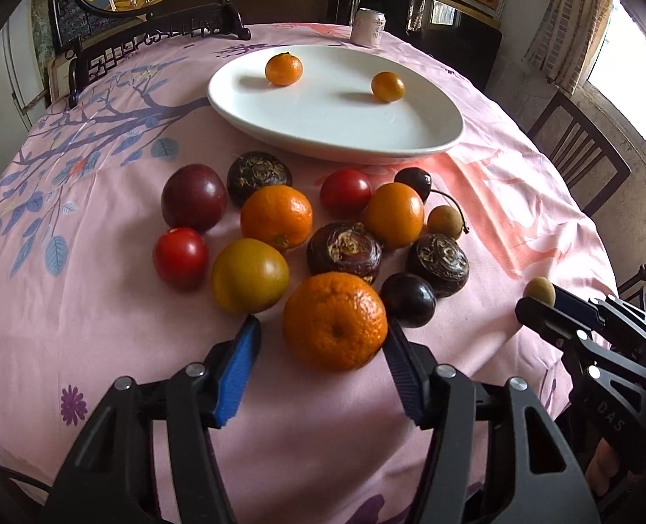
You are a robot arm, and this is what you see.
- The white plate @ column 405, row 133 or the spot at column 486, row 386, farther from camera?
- The white plate @ column 405, row 133
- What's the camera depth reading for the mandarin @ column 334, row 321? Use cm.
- About 9.7 centimetres
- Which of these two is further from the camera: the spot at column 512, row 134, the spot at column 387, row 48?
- The spot at column 387, row 48
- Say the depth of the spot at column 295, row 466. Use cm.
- About 9.1 centimetres
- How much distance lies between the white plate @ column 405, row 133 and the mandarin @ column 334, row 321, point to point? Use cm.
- About 20.1 centimetres
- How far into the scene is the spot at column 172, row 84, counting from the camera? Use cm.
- About 23.9 centimetres
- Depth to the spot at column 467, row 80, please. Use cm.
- About 36.9 centimetres
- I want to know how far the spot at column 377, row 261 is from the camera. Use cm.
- About 13.4 centimetres
